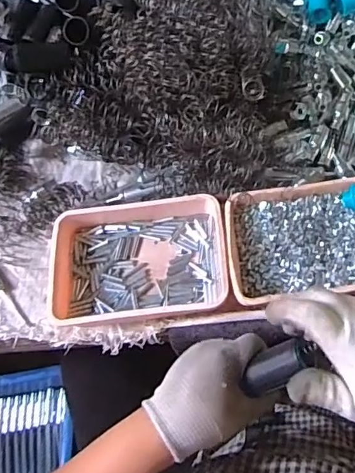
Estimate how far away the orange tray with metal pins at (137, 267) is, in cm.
56.0
